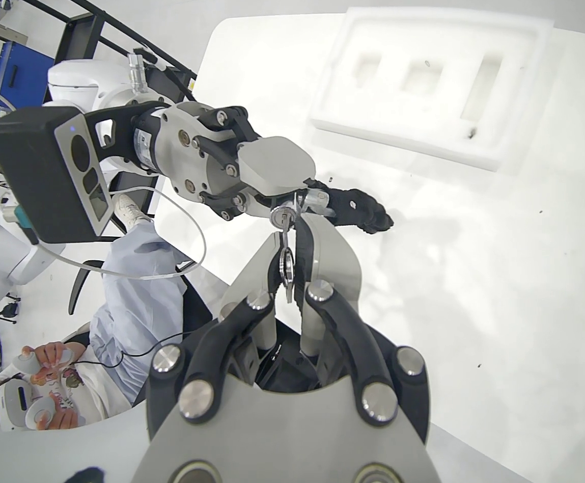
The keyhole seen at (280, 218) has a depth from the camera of 16 cm.
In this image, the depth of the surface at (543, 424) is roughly 29 cm.
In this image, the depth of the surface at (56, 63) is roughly 77 cm.
